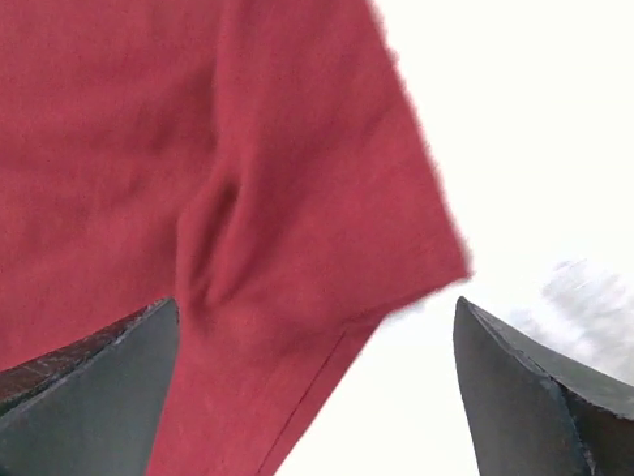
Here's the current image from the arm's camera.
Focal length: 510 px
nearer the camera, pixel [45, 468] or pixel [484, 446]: pixel [45, 468]
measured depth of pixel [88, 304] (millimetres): 238
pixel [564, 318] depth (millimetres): 215
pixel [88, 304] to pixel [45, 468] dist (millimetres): 167
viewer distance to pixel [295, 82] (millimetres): 198
